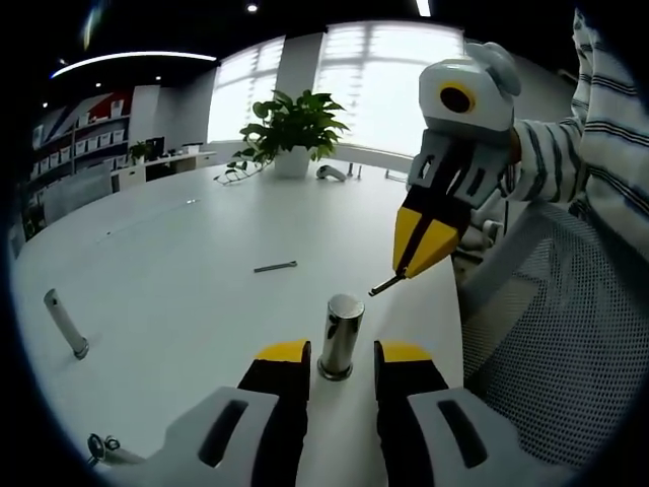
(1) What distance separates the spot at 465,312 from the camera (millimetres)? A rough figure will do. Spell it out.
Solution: two hundred twenty-two millimetres
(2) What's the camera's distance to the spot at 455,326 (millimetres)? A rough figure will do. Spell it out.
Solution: one hundred eighty-six millimetres
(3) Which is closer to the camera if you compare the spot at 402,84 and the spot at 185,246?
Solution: the spot at 185,246
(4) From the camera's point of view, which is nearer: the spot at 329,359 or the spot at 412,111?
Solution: the spot at 329,359
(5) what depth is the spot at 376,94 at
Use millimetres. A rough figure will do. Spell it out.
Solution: one thousand nine hundred seventeen millimetres
